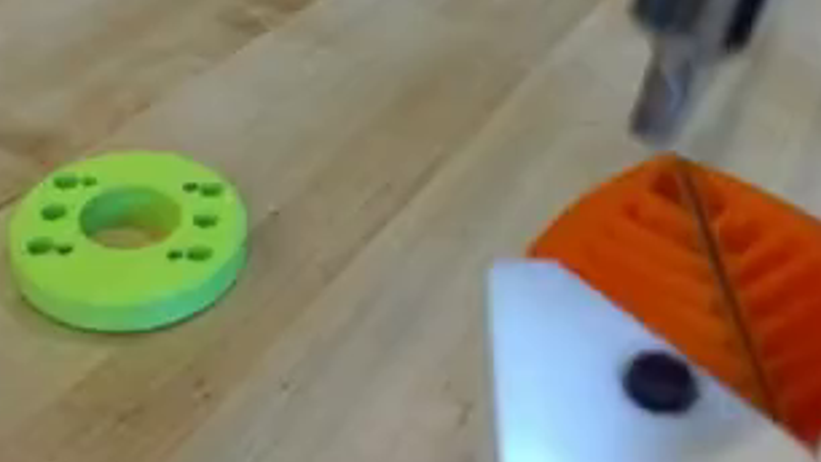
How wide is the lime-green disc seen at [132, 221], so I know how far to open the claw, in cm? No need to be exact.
Roughly 9 cm.
